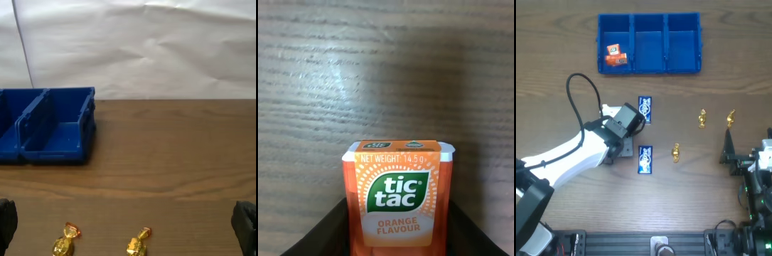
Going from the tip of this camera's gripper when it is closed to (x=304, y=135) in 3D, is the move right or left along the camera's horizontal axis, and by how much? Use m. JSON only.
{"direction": "left", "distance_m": 0.036}

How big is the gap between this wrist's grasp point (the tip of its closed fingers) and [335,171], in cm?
3.0

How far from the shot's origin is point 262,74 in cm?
8.9

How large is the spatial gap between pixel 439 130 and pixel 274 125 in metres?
0.066

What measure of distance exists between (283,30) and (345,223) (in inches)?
2.91

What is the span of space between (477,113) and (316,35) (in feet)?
0.223

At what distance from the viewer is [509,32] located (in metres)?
0.083

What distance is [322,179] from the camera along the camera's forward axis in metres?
0.096

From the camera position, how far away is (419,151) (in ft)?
0.233

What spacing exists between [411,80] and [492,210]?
0.064 meters

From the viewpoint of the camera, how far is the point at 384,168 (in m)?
0.072

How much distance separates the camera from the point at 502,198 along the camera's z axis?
0.094 meters

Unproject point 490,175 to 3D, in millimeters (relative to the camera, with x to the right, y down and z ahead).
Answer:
(43, 19, 93)

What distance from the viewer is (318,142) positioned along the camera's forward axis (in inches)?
3.67

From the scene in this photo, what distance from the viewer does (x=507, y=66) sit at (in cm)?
8.5

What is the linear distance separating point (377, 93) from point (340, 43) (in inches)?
0.91

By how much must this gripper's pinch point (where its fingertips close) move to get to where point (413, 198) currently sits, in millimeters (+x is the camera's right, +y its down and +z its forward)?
(5, -13, -23)

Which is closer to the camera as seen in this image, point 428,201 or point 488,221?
point 428,201

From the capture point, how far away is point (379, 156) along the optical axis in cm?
7.1

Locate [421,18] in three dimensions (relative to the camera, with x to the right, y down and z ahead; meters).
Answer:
(0.013, -0.040, 0.084)

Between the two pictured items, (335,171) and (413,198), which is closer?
(413,198)

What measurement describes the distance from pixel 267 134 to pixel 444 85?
0.237ft

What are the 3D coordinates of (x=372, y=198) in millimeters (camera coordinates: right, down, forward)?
(-4, 22, 74)
